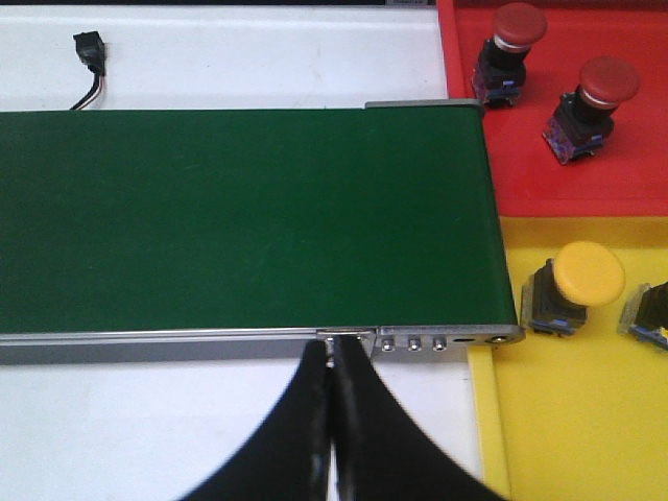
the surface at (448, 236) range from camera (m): 0.300
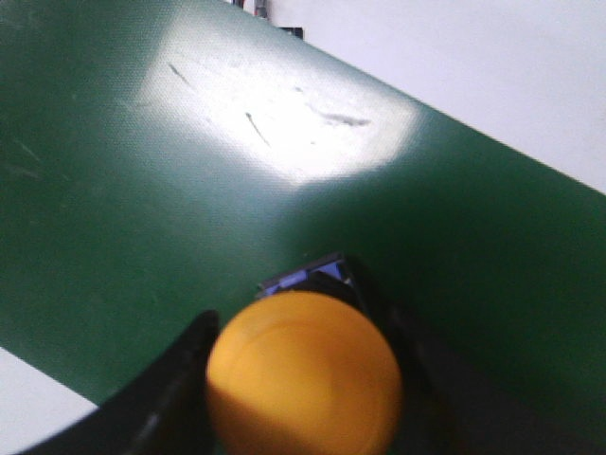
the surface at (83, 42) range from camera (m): 0.168
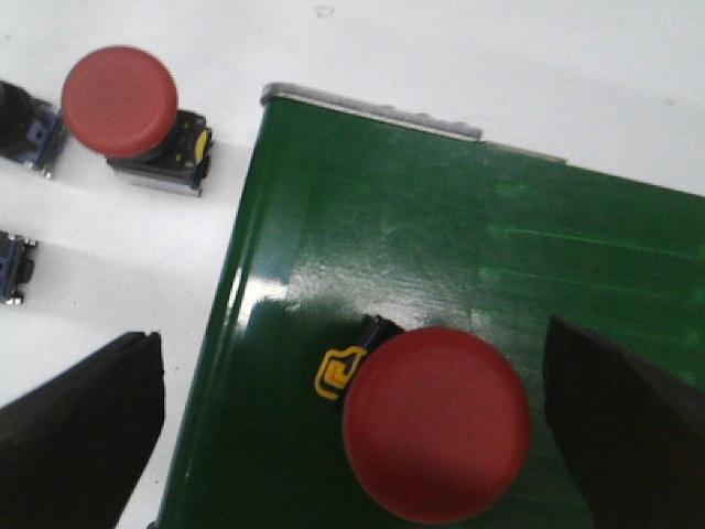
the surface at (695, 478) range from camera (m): 0.068
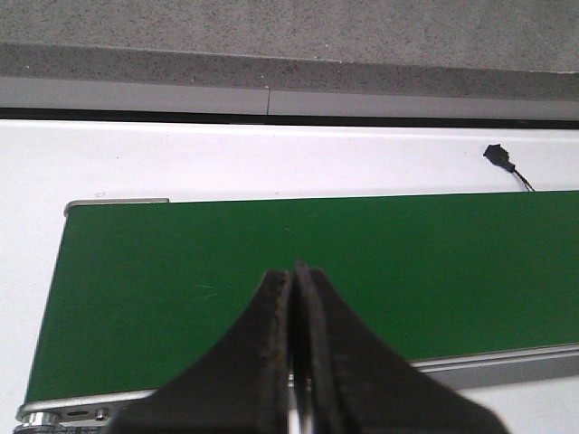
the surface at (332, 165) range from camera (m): 0.526
